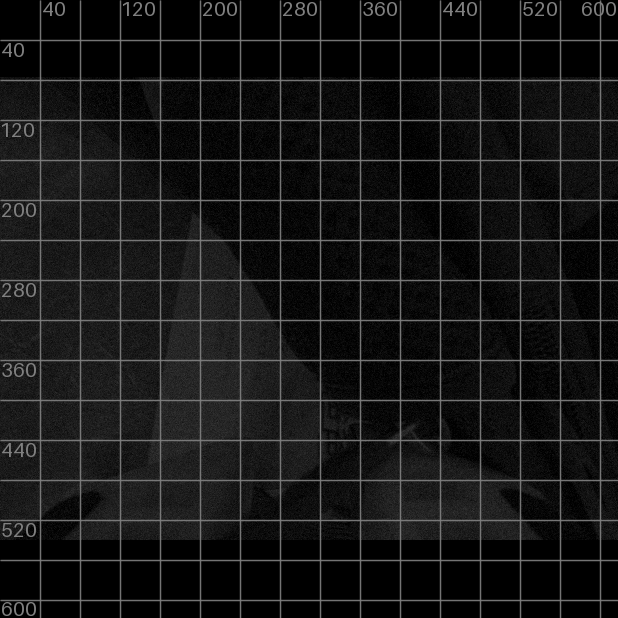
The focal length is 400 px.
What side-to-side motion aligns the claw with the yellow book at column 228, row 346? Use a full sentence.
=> The left-right offset of the yellow book at column 228, row 346 with respect to the end effector is 0.025 m to the left.
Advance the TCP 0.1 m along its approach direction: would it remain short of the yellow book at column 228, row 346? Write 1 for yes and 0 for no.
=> 0
